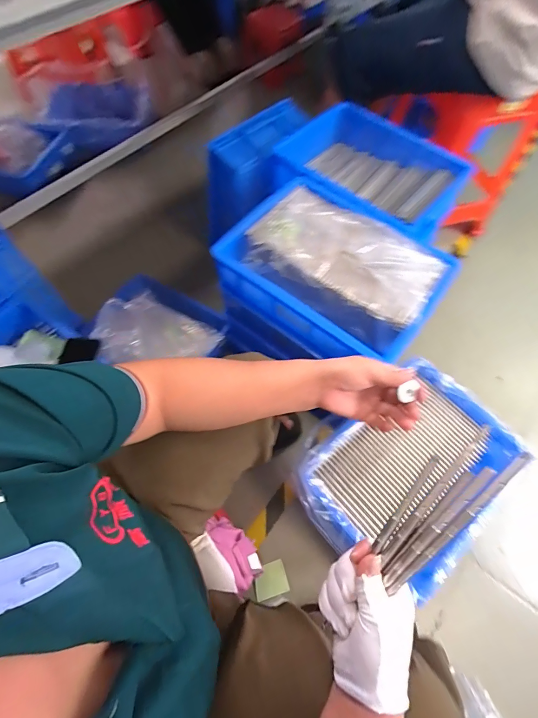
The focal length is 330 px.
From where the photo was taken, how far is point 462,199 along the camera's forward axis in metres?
1.129

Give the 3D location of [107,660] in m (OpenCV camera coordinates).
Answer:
(-0.108, 0.201, 0.220)

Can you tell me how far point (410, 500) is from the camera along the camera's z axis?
31.7 centimetres

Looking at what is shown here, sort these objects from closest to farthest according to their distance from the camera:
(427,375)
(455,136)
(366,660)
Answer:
(366,660) → (427,375) → (455,136)

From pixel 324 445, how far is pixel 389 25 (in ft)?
3.262

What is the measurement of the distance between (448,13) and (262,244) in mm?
697

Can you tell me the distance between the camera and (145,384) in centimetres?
37.1

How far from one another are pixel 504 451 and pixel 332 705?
605 mm

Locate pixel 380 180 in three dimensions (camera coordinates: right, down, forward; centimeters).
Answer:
(29.1, -46.6, 86.3)

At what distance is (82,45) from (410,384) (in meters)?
2.034

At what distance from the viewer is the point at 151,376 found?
14.89 inches

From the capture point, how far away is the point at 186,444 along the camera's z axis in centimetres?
44.0

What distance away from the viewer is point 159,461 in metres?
0.426

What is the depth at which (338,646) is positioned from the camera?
0.315 m

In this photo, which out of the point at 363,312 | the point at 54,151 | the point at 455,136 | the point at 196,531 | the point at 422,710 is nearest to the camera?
the point at 422,710

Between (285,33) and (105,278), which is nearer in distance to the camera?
(105,278)

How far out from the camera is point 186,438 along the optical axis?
0.439 m

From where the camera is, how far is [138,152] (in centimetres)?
123.9

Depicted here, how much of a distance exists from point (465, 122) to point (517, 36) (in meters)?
0.263

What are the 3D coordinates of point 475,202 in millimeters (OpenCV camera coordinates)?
(721, -544, 1152)

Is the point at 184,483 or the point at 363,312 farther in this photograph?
the point at 363,312

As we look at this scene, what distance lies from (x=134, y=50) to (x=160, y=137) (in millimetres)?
694

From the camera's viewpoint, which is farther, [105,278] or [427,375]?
[105,278]
